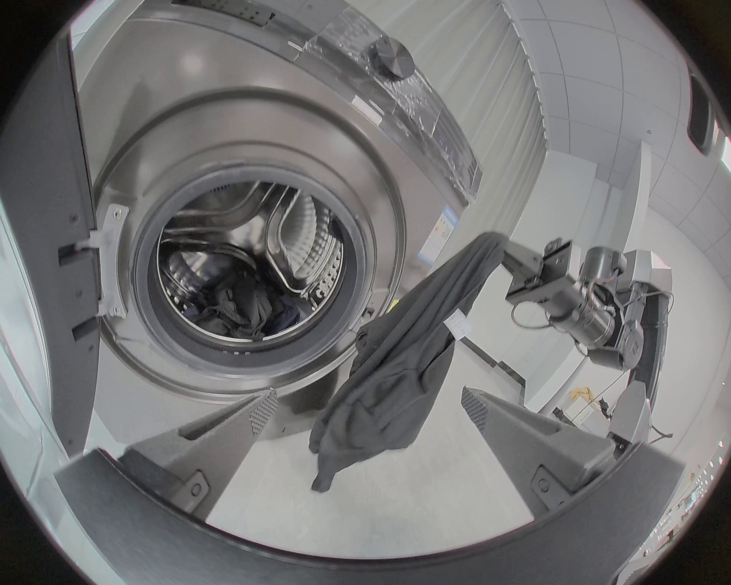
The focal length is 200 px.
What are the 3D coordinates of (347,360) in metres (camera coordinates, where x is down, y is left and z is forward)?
(0.147, 0.038, 0.410)

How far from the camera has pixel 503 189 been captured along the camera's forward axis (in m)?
1.415

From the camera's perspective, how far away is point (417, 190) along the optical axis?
0.274 metres

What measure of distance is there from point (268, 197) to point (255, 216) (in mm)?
54

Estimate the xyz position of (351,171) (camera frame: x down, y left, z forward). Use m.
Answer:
(-0.148, 0.016, 0.219)

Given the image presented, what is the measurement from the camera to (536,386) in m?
1.306

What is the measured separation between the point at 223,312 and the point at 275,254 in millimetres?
219

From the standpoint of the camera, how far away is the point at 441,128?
230mm

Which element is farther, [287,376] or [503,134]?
[503,134]

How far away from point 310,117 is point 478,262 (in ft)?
0.749

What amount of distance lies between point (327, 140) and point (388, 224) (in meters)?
0.146

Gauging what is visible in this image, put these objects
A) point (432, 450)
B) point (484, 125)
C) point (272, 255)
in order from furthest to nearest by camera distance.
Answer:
point (484, 125) → point (432, 450) → point (272, 255)

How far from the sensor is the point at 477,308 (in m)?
2.208

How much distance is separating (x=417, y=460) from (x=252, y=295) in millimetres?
787

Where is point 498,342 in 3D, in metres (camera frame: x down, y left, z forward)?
(0.592, -1.564, 2.022)

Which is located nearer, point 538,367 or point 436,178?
point 436,178

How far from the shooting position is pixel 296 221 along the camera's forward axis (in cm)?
49.8

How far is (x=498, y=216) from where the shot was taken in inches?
63.32

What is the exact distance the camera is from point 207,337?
0.911ft

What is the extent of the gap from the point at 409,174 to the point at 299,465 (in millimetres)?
707

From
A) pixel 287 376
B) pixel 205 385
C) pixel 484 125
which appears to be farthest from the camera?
pixel 484 125

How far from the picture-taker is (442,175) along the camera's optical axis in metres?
0.282
